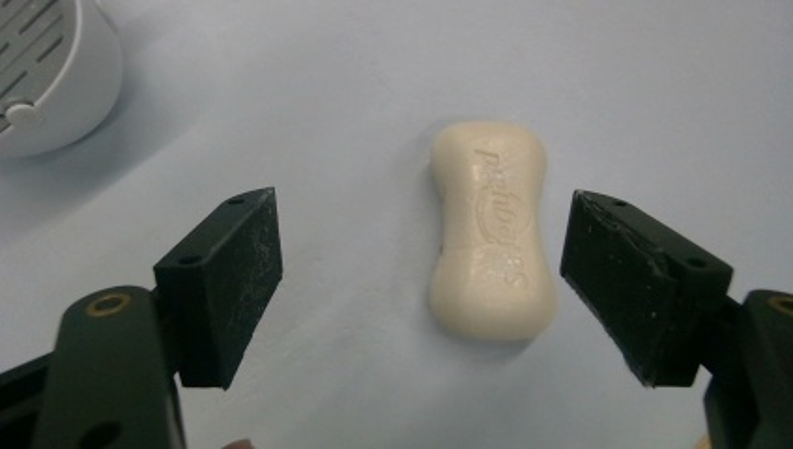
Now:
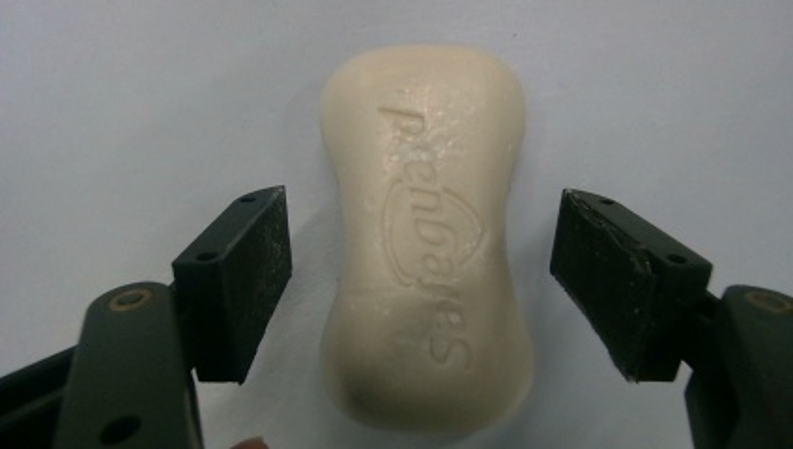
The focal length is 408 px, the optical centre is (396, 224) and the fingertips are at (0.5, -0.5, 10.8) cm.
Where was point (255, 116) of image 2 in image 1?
[376, 157]
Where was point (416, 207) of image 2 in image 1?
[495, 202]
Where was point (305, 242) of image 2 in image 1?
[407, 234]
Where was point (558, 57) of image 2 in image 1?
[559, 134]
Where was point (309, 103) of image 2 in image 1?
[412, 151]
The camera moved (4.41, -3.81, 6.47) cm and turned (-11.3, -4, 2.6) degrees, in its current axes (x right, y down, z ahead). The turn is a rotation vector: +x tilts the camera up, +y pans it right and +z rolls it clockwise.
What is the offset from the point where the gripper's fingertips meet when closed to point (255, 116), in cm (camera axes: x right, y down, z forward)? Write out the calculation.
Same point in image 1: (376, 157)
Lens distortion: small
Without the rotation = (376, 157) rotated by (11.3, 4, -2.6) degrees = (399, 71)
Parallax in x = 399 - 255 = 144 px
Pixels from centre = 399 - 396 = 3 px
Depth = (focal length · move right - pixels from centre · move ahead) / parallax = (408 · 4.41 - 3 · 6.47) / 144 = (1799.28 - 19.41) / 144 = 1779.87 / 144 = 12.4 cm
Right of the camera = (x - centre x) · depth / focal length = (255 - 396) · 12.4 / 408 = -4.3 cm
Down from the camera = (y - centre y) · depth / focal length = (116 - 224) · 12.4 / 408 = -3.3 cm
From the fingertips = (right, down, depth) - fingertips = (-4.3, -3.3, 12.4) - (0.5, -0.5, 10.8) = (-4.8, -2.8, 1.6) cm
Is that point where the fingertips would close? no
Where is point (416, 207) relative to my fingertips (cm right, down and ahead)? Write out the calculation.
Same point in image 1: (495, 202)
Lens distortion: small
Without the rotation = (495, 202) rotated by (11.3, 4, -2.6) degrees = (527, 113)
Parallax in x = 527 - 416 = 111 px
Pixels from centre = 527 - 396 = 131 px
Depth = (focal length · move right - pixels from centre · move ahead) / parallax = (408 · 4.41 - 131 · 6.47) / 111 = (1799.28 - 847.57) / 111 = 951.71 / 111 = 8.6 cm
Right of the camera = (x - centre x) · depth / focal length = (416 - 396) · 8.6 / 408 = 0.4 cm
Down from the camera = (y - centre y) · depth / focal length = (207 - 224) · 8.6 / 408 = -0.4 cm
From the fingertips = (right, down, depth) - fingertips = (0.4, -0.4, 8.6) - (0.5, -0.5, 10.8) = (-0.1, 0.1, -2.2) cm
Is that point where the fingertips would close? yes
